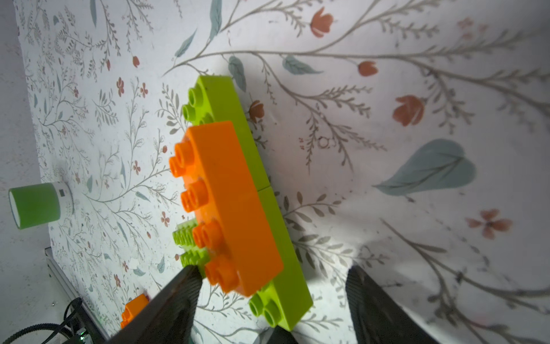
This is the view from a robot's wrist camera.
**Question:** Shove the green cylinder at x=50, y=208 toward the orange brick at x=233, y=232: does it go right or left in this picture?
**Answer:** Right.

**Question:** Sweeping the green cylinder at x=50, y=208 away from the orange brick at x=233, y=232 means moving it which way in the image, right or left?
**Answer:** Left.

